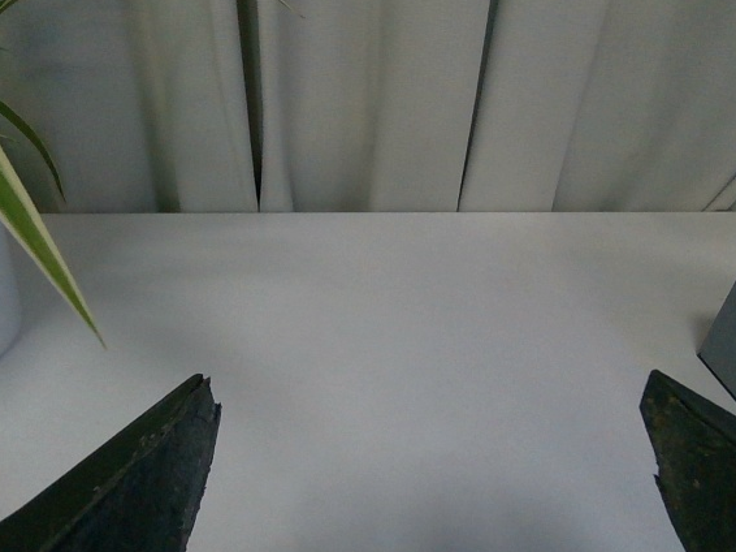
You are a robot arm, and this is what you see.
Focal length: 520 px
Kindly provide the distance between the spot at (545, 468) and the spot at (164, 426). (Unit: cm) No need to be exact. Approx. 26 cm.
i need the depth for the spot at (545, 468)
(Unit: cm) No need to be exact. Approx. 29 cm.
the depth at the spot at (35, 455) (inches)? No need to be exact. Approx. 11 in.
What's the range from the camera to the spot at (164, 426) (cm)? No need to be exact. Approx. 8 cm.
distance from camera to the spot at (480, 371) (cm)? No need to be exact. Approx. 36 cm.
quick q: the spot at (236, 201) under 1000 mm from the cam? Yes.
